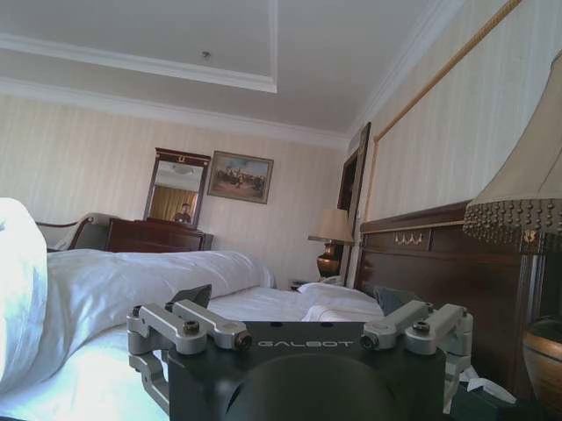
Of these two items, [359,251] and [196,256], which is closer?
[196,256]

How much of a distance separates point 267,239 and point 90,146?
8.636 ft

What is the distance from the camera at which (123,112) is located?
4.54 m

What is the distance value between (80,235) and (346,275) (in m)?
2.85

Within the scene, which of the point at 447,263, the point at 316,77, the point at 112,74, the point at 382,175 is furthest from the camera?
the point at 112,74

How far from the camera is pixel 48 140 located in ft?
14.75

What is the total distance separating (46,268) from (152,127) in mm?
3942

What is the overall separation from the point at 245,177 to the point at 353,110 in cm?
157.7

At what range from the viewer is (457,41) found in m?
1.68

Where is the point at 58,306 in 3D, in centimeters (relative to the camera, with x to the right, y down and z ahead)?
(-58.0, 25.0, 90.7)

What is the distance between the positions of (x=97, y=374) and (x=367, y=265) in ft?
6.44

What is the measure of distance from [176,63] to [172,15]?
0.82 m

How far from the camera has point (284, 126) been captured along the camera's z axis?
452.6 cm

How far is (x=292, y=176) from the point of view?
4.47 meters

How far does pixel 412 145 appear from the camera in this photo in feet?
6.84

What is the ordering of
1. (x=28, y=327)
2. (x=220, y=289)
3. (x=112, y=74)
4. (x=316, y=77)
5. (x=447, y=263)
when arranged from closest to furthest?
(x=28, y=327) → (x=447, y=263) → (x=220, y=289) → (x=316, y=77) → (x=112, y=74)

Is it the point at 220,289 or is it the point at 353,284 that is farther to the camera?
the point at 353,284

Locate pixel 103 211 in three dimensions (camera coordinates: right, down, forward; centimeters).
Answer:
(-223.6, -1.3, 441.7)

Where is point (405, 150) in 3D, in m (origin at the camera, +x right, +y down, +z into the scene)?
(0.815, -0.397, 2.179)

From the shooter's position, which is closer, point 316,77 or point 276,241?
point 316,77

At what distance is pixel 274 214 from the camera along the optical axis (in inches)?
174.34

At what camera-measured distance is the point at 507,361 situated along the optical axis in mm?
909

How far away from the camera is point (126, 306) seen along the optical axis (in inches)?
41.81
